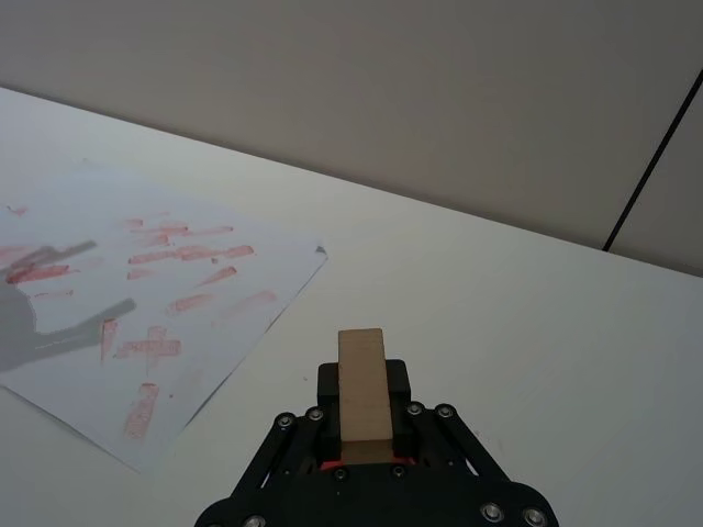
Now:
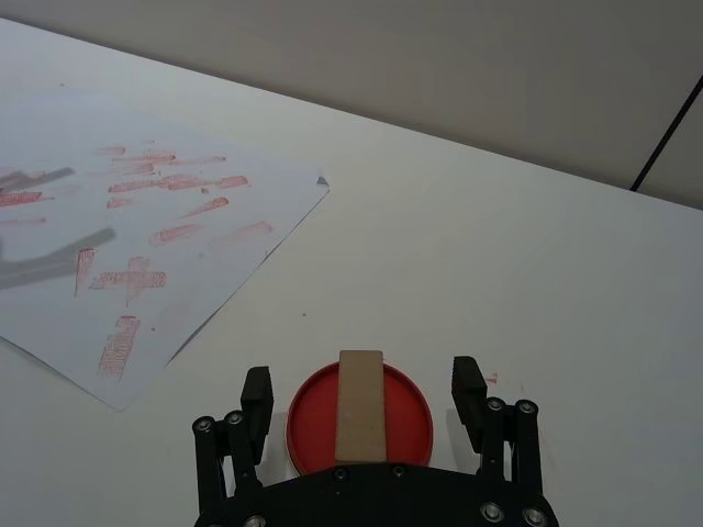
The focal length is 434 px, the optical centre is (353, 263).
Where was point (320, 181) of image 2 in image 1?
[318, 250]
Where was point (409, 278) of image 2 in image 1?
[400, 341]
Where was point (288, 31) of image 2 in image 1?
[288, 109]
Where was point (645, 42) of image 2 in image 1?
[602, 126]
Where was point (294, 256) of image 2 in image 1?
[296, 322]
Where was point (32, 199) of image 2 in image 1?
[60, 272]
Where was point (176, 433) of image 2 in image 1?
[192, 494]
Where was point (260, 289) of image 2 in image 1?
[266, 355]
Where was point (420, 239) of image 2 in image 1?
[409, 304]
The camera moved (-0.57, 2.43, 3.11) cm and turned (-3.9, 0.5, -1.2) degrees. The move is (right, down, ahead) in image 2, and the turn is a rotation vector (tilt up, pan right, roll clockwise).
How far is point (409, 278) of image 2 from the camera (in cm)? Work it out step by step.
In image 1: (400, 341)
Lens distortion: small
With the camera's turn undone = (400, 341) rotated by (3.9, -0.5, 1.2) degrees = (394, 312)
Parallax in y = 312 - 278 = 34 px
Pixels from centre = 312 - 263 = 49 px
Depth = (focal length * move down - pixels from centre * move ahead) / parallax = (434 * 2.43 - 49 * 3.11) / 34 = (1054.62 - 152.39) / 34 = 902.23 / 34 = 26.5 cm
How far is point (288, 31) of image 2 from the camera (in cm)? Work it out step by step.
In image 1: (288, 109)
Lens distortion: small
With the camera's turn undone = (288, 109) rotated by (3.9, -0.5, 1.2) degrees = (286, 73)
Parallax in y = 73 - 31 = 42 px
Pixels from centre = 73 - 263 = -190 px
Depth = (focal length * move down - pixels from centre * move ahead) / parallax = (434 * 2.43 - (-190) * 3.11) / 42 = (1054.62 - (-590.9)) / 42 = 1645.52 / 42 = 39.2 cm
